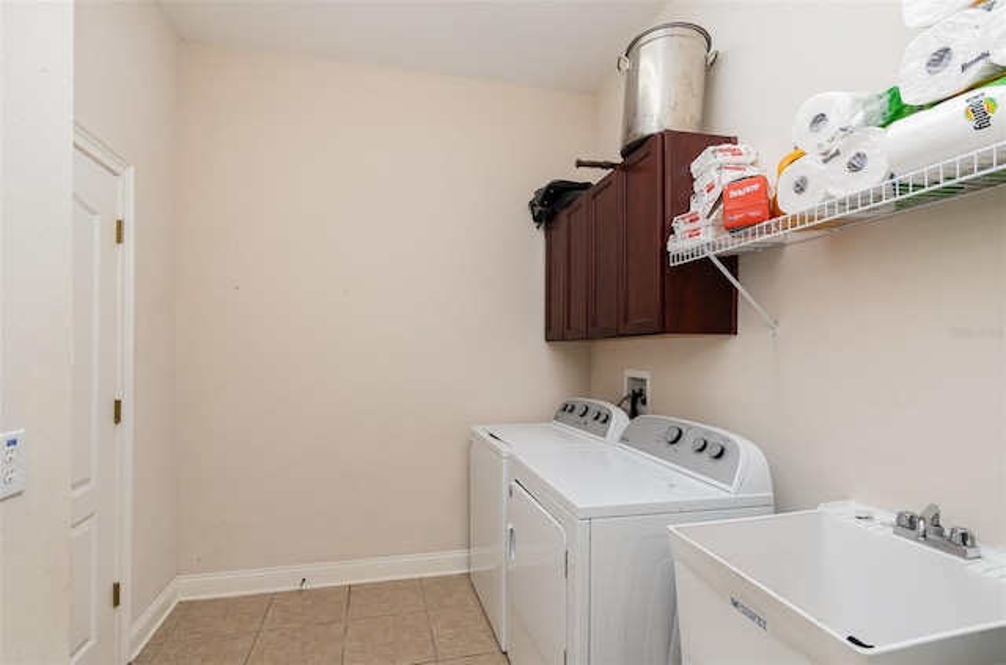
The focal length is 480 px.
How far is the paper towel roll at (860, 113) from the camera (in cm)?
113.1
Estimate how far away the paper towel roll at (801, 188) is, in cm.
119.7
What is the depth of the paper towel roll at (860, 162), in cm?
105.5
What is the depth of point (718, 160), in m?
1.580
